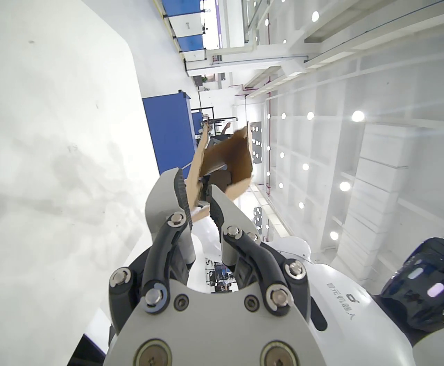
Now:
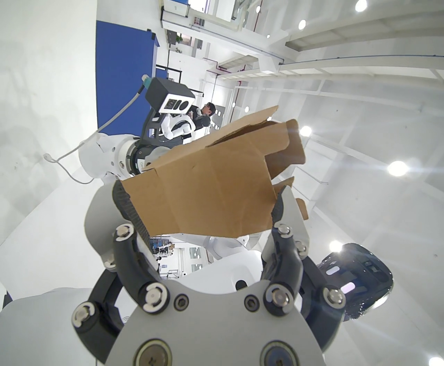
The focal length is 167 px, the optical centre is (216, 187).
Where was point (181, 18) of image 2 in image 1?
[202, 62]
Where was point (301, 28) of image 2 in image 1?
[315, 20]
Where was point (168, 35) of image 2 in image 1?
[194, 80]
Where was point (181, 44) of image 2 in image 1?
[207, 82]
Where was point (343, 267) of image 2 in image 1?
[430, 267]
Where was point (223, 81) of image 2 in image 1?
[252, 99]
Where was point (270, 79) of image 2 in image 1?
[300, 79]
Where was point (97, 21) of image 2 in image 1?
[143, 99]
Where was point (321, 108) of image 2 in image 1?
[367, 87]
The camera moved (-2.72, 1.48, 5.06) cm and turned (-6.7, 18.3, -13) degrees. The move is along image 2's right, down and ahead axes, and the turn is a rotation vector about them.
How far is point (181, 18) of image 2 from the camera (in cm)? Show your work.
Match in image 1: (202, 62)
Lens distortion: too large to triangulate
Estimated depth ≈ 495.9 cm
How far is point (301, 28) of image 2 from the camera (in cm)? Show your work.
Match in image 1: (315, 20)
Lens distortion: too large to triangulate
Estimated depth ≈ 438.9 cm
